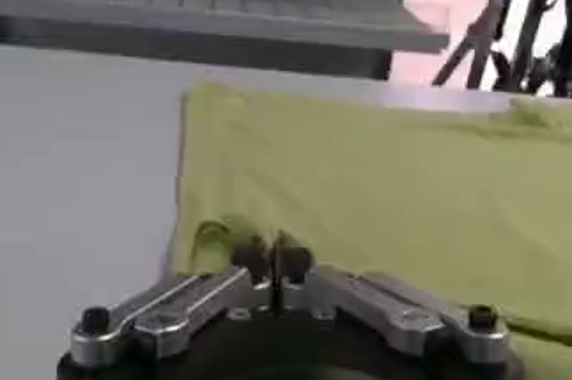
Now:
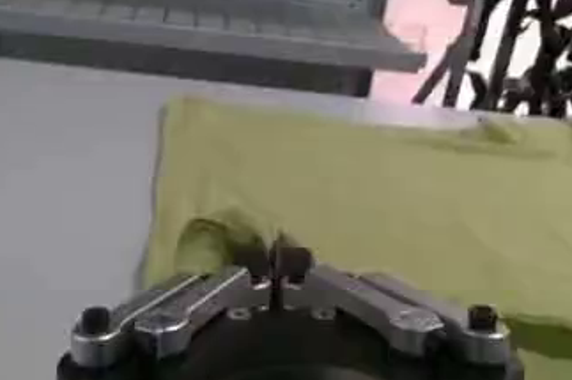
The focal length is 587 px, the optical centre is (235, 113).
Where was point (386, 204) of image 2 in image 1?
[419, 193]
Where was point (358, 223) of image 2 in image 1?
[391, 214]
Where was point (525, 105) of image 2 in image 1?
[549, 85]
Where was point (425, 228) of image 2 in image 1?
[461, 219]
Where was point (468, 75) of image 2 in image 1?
[491, 55]
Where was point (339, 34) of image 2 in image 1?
[358, 15]
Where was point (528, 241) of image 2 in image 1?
[569, 231]
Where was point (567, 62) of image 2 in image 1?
out of view
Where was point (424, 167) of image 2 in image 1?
[455, 153]
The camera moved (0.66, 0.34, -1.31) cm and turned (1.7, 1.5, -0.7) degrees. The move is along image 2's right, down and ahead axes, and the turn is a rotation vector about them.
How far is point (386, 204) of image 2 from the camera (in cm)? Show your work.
Match in image 1: (419, 193)
Lens distortion: small
With the camera's turn undone = (419, 193) rotated by (-1.7, -1.5, 0.7) degrees = (402, 212)
Disparity in x = 402 − 386 = 16 px
Pixels from centre = 402 − 235 = 167 px
Depth = (focal length × move right − pixels from centre × move ahead) ÷ disparity = (587 × 0.66 − 167 × (-1.31)) ÷ 16 = (387.42 − (-218.77)) ÷ 16 = 606.19 ÷ 16 = 37.9 cm
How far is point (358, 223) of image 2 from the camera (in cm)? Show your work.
Match in image 1: (391, 214)
Lens distortion: small
With the camera's turn undone = (391, 214) rotated by (-1.7, -1.5, 0.7) degrees = (374, 233)
Disparity in x = 374 − 358 = 16 px
Pixels from centre = 374 − 235 = 139 px
Depth = (focal length × move right − pixels from centre × move ahead) ÷ disparity = (587 × 0.66 − 139 × (-1.31)) ÷ 16 = (387.42 − (-182.09)) ÷ 16 = 569.51 ÷ 16 = 35.6 cm
